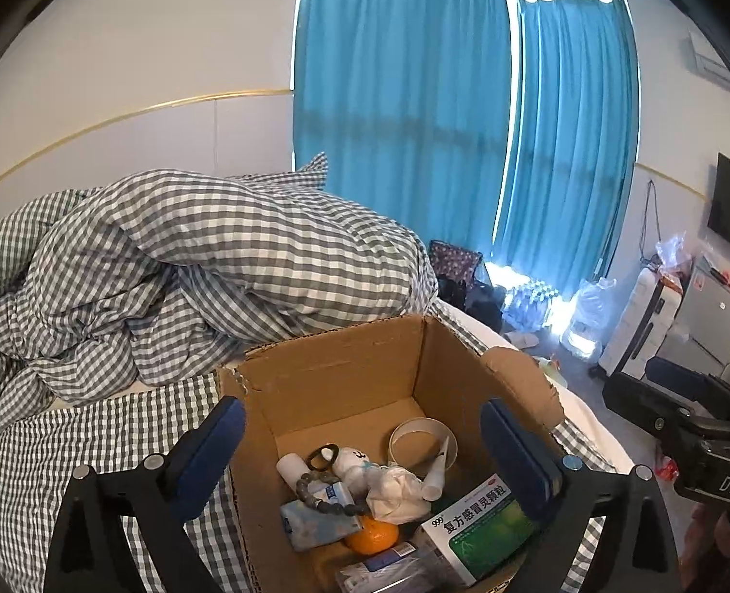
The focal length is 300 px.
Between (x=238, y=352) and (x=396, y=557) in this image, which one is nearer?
(x=396, y=557)

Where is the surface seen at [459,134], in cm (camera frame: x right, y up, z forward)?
(60.1, 104.0, 163.2)

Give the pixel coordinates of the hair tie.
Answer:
(322,458)

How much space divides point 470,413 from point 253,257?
29.3cm

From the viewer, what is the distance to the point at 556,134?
1522 mm

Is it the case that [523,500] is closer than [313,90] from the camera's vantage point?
Yes

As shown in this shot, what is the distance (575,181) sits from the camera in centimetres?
151.5

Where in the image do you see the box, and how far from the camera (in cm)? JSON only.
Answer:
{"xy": [335, 366], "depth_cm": 33.9}

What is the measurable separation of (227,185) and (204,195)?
1.45 inches

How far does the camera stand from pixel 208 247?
29.9 cm

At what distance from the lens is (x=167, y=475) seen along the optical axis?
58mm

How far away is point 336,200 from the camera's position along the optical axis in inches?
18.48

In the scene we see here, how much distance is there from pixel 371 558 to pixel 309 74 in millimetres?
1572

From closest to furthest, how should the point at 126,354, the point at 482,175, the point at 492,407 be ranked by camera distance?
the point at 492,407 → the point at 126,354 → the point at 482,175

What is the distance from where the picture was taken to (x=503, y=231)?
2.144 meters

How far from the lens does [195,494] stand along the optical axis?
0.064 meters

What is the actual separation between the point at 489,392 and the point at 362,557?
0.221 m

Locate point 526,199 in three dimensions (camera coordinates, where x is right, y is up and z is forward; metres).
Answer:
(1.194, 0.736, 1.902)

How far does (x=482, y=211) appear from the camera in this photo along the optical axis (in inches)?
80.24
